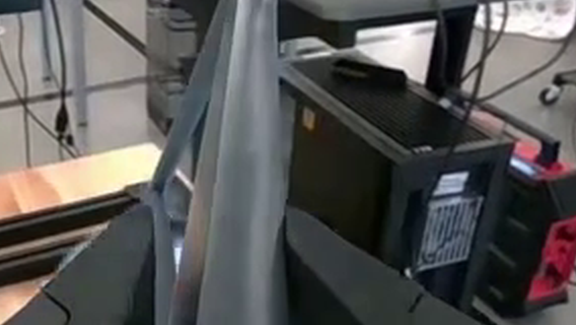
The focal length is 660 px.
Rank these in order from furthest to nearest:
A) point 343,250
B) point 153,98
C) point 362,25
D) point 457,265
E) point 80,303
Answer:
point 153,98 → point 457,265 → point 362,25 → point 343,250 → point 80,303

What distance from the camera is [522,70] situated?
128.12 inches

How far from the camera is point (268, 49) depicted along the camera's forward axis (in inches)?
5.17

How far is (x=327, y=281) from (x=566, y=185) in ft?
5.48

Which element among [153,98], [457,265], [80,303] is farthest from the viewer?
[153,98]

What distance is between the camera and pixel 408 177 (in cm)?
109.9

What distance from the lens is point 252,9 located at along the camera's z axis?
0.462 feet

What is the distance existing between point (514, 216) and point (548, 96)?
1472 mm

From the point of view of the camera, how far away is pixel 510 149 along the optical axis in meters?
1.17

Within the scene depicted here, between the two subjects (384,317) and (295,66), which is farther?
(295,66)

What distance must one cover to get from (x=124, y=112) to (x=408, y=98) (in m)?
1.55

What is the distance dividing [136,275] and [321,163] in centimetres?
118.5

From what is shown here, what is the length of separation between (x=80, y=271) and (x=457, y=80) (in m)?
1.30

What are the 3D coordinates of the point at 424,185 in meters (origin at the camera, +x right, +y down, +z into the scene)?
(0.211, 0.036, 1.122)

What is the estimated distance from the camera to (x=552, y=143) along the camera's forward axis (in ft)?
5.58

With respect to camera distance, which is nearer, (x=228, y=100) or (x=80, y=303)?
(x=80, y=303)

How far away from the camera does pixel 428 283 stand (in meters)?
1.24

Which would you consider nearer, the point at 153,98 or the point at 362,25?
the point at 362,25

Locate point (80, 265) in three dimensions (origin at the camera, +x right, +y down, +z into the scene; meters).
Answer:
(-0.026, 0.013, 0.079)

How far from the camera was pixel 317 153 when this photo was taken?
4.155 feet

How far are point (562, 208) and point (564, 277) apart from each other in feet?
0.74

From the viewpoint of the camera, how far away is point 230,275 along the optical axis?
0.09m

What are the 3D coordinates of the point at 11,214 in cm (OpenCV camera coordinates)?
(-27.4, 5.3, 61.8)
